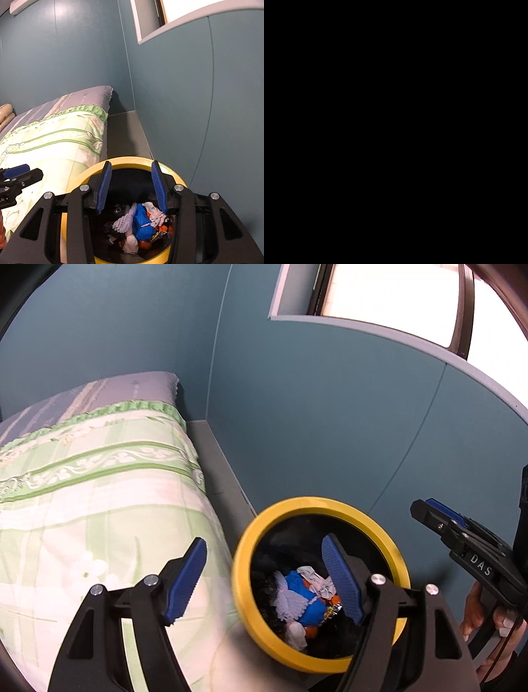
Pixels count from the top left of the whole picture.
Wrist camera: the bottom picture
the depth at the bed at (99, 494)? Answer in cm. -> 26.3 centimeters
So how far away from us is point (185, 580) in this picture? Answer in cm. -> 7.8 centimeters
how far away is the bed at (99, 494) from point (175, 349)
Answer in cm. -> 134.1 centimeters
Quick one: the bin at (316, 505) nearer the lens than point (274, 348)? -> yes
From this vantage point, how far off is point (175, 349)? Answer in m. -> 1.094 meters
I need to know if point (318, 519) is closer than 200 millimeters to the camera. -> no
